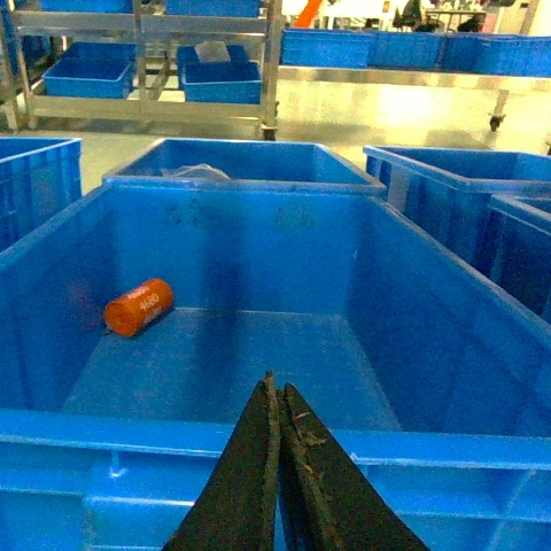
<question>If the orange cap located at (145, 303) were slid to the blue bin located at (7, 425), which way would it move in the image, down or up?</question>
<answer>down</answer>
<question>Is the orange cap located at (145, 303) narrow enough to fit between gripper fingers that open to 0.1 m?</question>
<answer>Yep</answer>
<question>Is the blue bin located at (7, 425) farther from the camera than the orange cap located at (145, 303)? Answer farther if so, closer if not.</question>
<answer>closer</answer>
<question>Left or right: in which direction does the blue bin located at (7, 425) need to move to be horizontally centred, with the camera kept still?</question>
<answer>right</answer>
